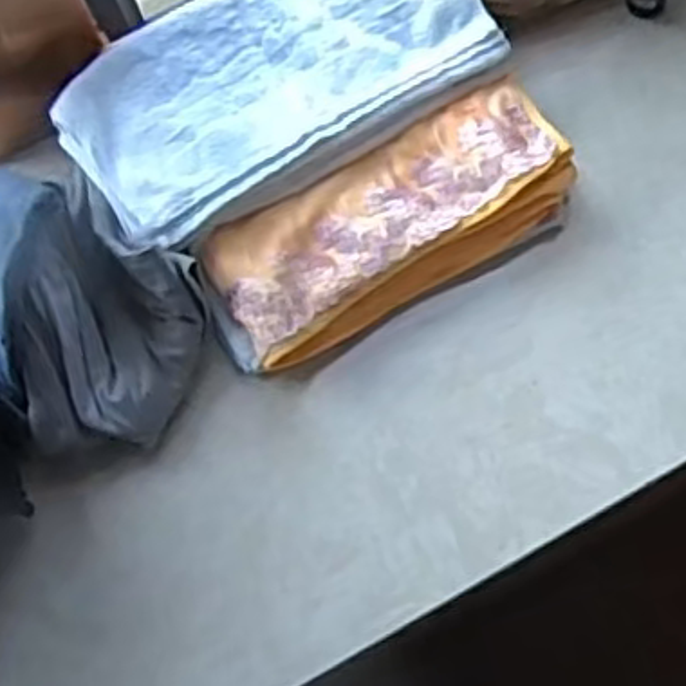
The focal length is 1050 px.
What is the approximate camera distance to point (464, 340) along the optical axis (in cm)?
96.5

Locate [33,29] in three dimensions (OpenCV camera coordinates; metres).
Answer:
(-0.316, -0.319, 1.082)

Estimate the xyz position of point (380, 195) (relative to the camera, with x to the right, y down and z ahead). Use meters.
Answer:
(0.034, -0.134, 0.962)

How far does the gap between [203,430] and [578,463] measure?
0.341 m

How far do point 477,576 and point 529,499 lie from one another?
83mm

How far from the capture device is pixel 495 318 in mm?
964

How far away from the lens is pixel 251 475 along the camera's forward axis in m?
0.953

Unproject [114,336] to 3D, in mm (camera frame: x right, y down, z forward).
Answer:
(-206, -6, 949)

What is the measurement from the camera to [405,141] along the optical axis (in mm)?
978

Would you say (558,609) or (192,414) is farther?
(558,609)

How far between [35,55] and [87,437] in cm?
41.9

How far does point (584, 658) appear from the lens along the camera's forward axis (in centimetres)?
127.5

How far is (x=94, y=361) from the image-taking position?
3.073 ft

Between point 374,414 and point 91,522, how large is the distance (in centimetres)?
27.7

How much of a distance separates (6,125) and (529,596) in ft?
2.664

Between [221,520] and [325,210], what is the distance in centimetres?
29.7

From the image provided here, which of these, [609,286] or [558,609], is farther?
[558,609]

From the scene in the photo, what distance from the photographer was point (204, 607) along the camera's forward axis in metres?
0.925

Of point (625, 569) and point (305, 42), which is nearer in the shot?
point (305, 42)

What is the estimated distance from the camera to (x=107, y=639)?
3.044 feet

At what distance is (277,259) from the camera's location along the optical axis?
0.947 m
